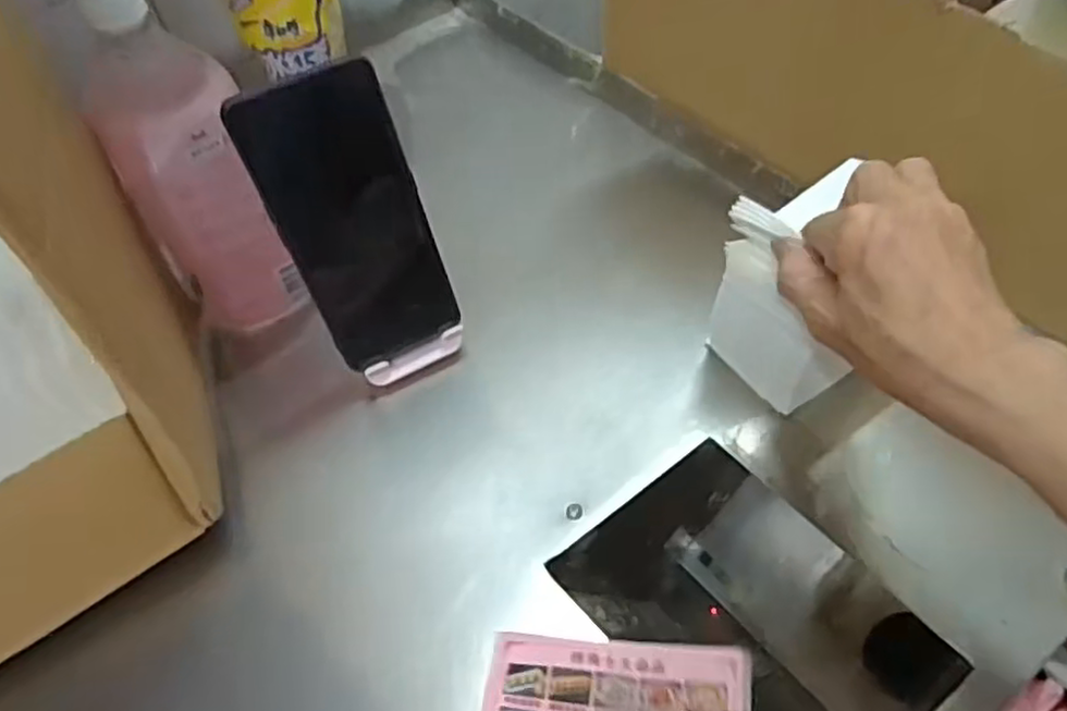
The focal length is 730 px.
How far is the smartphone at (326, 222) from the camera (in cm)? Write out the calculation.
Edge pixels: (294, 78), (404, 380)
Actual size parallel to the image plane ≈ 17.6 cm
Apparent size = √((404 − 294)² + (380 − 78)²) = 321 px
Depth = focal length × actual size / apparent size = 730 × 17.6 / 321 = 40.0 cm
